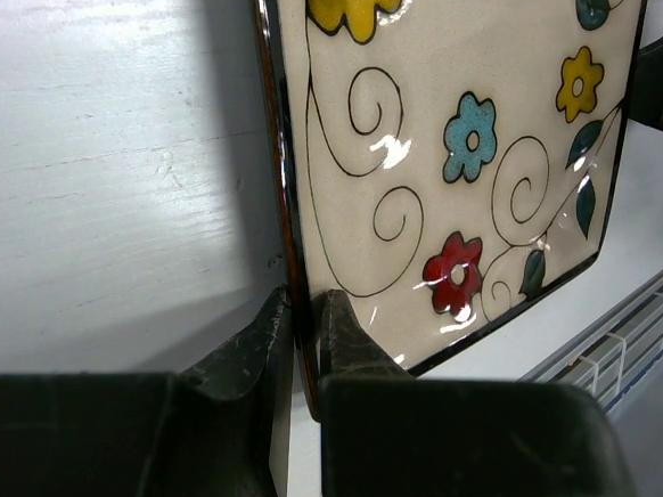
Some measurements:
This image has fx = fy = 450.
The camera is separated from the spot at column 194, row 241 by five inches.
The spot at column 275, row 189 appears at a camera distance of six inches.
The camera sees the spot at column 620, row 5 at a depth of nine inches.
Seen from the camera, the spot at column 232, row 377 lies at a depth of three inches.
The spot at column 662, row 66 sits ten inches from the camera.
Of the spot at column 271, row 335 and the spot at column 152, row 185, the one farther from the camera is the spot at column 152, row 185.
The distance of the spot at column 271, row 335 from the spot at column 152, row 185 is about two inches.
